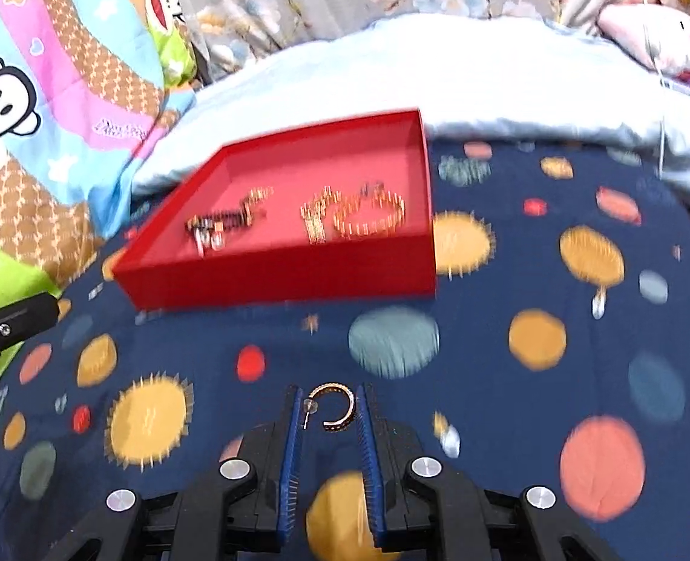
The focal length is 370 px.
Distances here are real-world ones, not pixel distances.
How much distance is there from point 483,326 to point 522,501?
14.8 cm

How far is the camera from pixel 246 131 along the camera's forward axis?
1.584ft

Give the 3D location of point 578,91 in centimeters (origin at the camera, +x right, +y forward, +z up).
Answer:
(33.9, 41.7, 27.9)

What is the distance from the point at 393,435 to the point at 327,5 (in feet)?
3.990

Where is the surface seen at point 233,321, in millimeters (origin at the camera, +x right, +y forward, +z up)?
(-76, 248, -28)

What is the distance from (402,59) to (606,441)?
78.0 cm

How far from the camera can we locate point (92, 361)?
0.828ft

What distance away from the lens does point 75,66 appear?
0.518m

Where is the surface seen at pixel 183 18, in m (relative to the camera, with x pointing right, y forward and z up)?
(-0.455, 0.818, 0.772)

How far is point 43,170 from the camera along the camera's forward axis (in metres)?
0.435

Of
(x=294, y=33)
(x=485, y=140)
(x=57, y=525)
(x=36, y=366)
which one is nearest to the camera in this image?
(x=57, y=525)

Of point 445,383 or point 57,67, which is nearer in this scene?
point 445,383

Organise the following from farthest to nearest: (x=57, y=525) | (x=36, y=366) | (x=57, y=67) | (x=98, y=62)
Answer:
(x=98, y=62), (x=57, y=67), (x=36, y=366), (x=57, y=525)

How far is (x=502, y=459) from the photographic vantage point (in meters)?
0.143

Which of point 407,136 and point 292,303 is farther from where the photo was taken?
point 407,136

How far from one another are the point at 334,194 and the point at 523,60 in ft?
1.885

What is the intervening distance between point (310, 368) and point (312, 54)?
1003 mm

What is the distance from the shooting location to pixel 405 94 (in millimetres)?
467

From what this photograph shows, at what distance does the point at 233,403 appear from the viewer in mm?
200

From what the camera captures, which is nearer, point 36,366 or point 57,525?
point 57,525

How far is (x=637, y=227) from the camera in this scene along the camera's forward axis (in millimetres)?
236

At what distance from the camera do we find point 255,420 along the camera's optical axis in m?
0.189

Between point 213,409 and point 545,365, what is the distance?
0.610 ft
